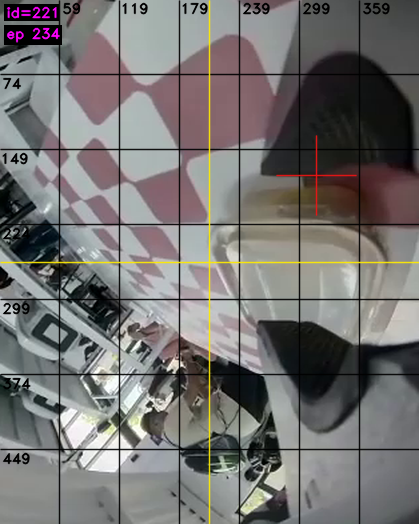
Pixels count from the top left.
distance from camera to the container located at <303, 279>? Looks like 21.6 cm.
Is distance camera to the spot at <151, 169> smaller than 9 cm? no
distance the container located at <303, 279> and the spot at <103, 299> Looks like 247.1 cm.
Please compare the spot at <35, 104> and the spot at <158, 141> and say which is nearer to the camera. The spot at <158, 141> is closer.
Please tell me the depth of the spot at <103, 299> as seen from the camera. Roughly 221.3 cm from the viewpoint.
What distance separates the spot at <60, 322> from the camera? The depth is 87.5 cm.
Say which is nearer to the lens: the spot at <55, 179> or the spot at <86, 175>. Closer: the spot at <86, 175>
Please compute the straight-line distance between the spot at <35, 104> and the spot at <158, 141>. It's about 169.5 cm.
